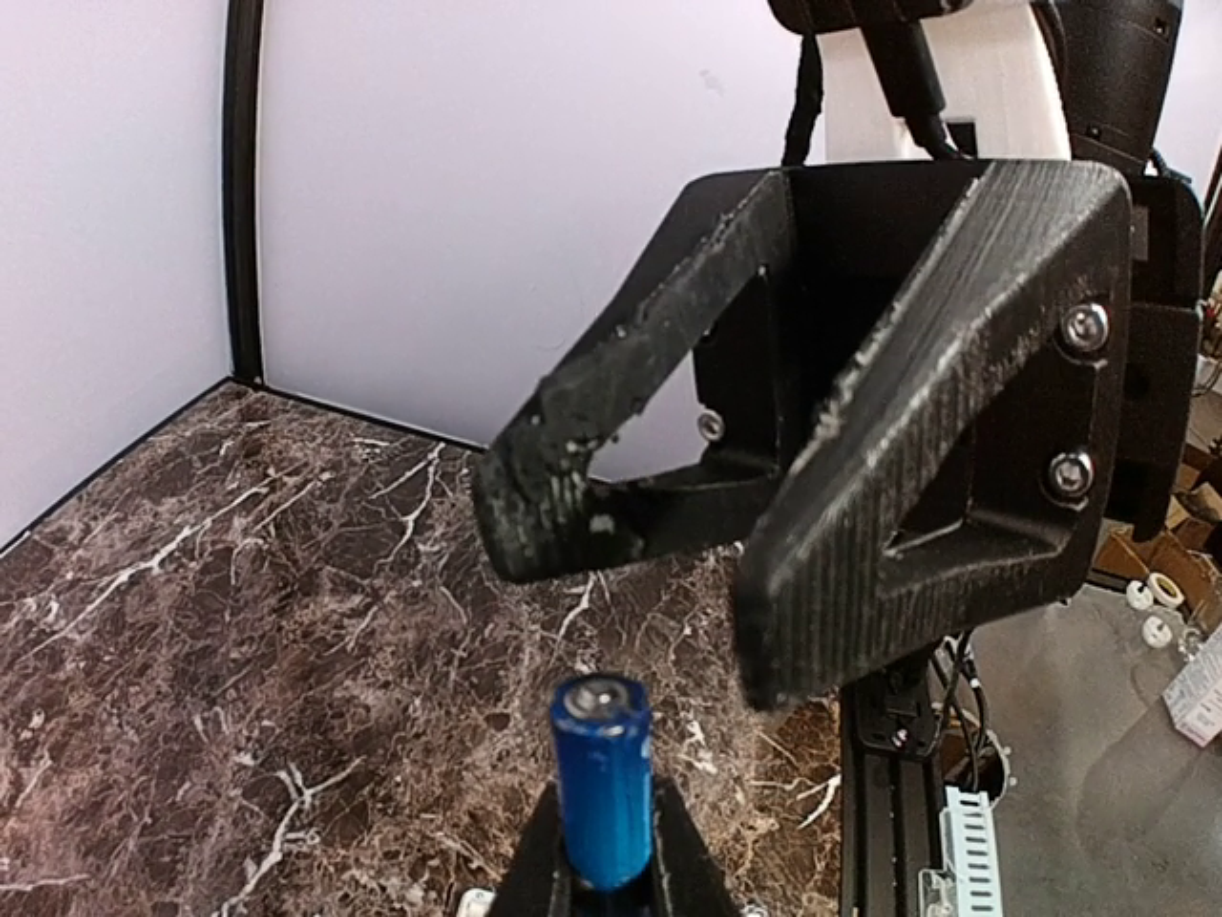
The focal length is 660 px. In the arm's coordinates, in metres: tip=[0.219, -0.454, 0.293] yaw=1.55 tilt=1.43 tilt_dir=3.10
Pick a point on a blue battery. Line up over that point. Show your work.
Blue battery: pixel (600, 711)
Spot straight below the gripper: below the image
Gap right in the image ≈ -0.008 m
Gap up in the image ≈ -0.010 m, after correcting for the viewing angle (in raw pixels, the point is above the landing spot)
Image right, in the arm's axes = (cos(yaw), sin(yaw)) = (cos(1.55), sin(1.55)) = (0.021, 1.000)
Image up, in the arm's axes = (-sin(yaw), cos(yaw)) = (-1.000, 0.021)
Move = gap right × image right + gap up × image up = -0.008 × (0.021, 1.000) + (-0.010) × (-1.000, 0.021) = (0.010, -0.008) m
New position = tip + move = (0.219, -0.454) + (0.010, -0.008) = (0.229, -0.462) m
Distance to move = √(0.010² + (-0.008)²) = 0.013 m
Lined up before the move (within 0.02 m)? 0.013 < 0.02, so yes
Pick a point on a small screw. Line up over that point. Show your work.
Small screw: pixel (1083, 323)
Spot straight below the gripper: below the image
Gap right in the image ≈ 0.050 m
Gap up in the image ≈ 0.017 m
Image right, in the arm's axes = (cos(yaw), sin(yaw)) = (cos(1.55), sin(1.55)) = (0.021, 1.000)
Image up, in the arm's axes = (-sin(yaw), cos(yaw)) = (-1.000, 0.021)
Move = gap right × image right + gap up × image up = 0.050 × (0.021, 1.000) + 0.017 × (-1.000, 0.021) = (-0.016, 0.050) m
New position = tip + move = (0.219, -0.454) + (-0.016, 0.050) = (0.203, -0.404) m
Distance to move = √((-0.016)² + 0.050²) = 0.052 m
Lined up before the move (within 0.02 m)? 0.052 ≥ 0.02, so no
